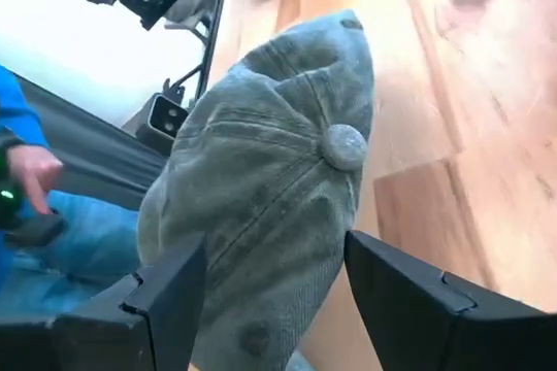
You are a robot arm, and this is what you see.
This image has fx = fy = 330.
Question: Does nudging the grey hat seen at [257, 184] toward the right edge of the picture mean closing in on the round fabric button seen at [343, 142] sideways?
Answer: yes

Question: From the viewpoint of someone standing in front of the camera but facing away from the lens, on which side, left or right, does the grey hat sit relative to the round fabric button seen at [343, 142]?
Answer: left

